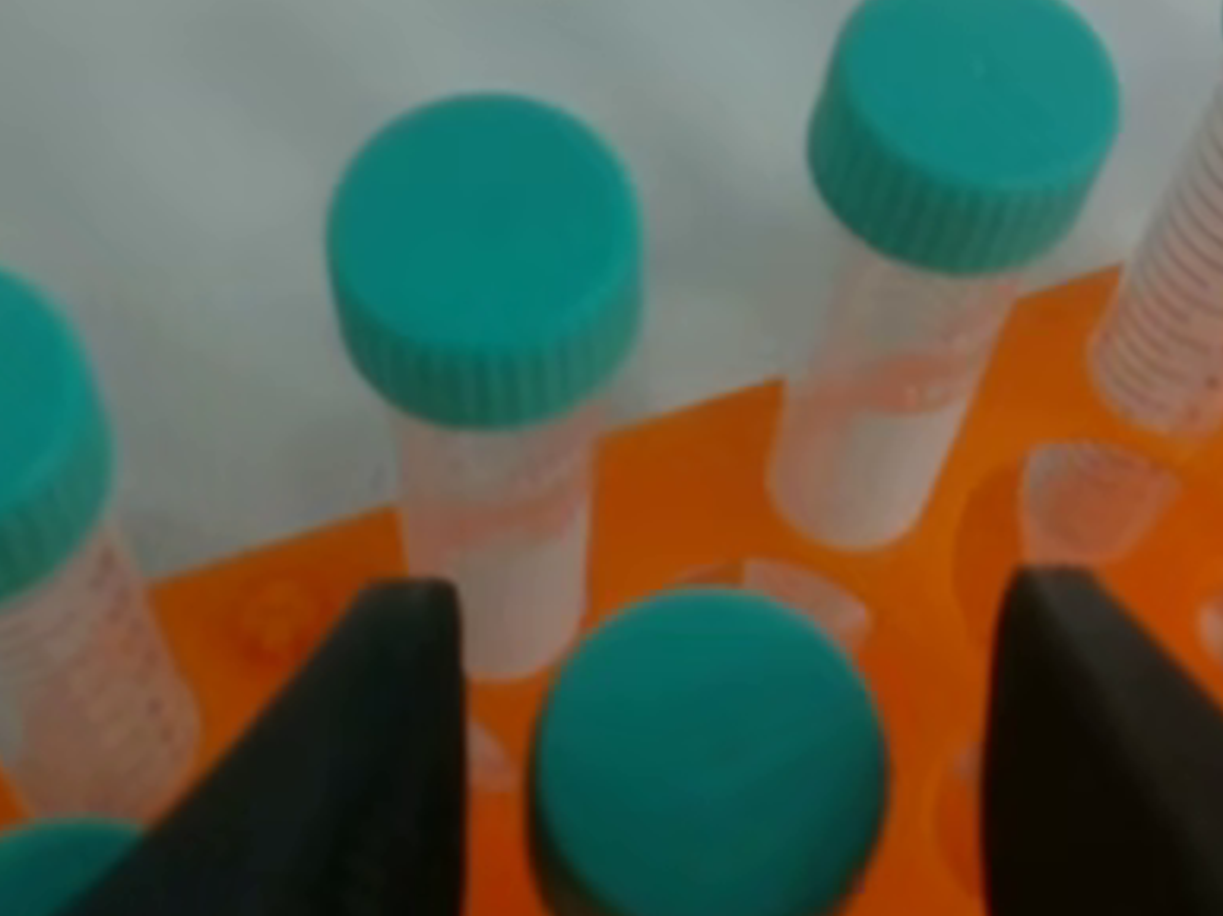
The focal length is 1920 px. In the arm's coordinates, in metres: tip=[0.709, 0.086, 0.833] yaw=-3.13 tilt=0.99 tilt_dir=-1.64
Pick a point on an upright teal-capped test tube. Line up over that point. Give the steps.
Upright teal-capped test tube: at (711, 774)
Going straight down, the gripper lands at: (732, 715)
Offset right in the image ≈ -0.004 m
Offset up in the image ≈ -0.010 m
Image right, in the arm's axes = (cos(yaw), sin(yaw)) = (cos(-3.13), sin(-3.13)) = (-1.000, -0.012)
Image up, in the arm's axes = (-sin(yaw), cos(yaw)) = (0.012, -1.000)
Move = offset right × image right + offset up × image up = -0.004 × (-1.000, -0.012) + (-0.010) × (0.012, -1.000) = (0.004, 0.010) m
Target = tip + move = (0.709, 0.086) + (0.004, 0.010) = (0.713, 0.096) m
Length of the move = √(0.004² + 0.010²) = 0.011 m
Lined up to begin with (within 0.02 m)? 0.011 < 0.02, so yes
